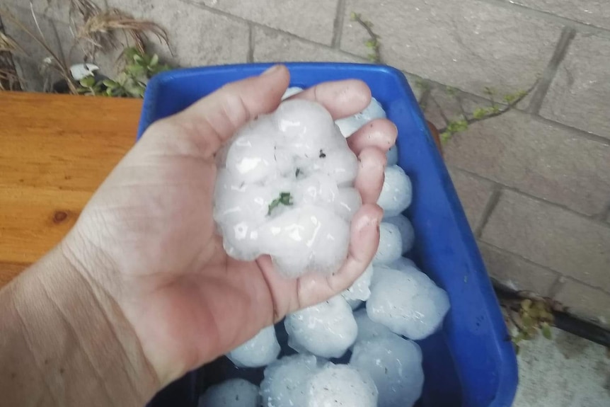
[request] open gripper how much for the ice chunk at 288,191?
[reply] 2.8 inches
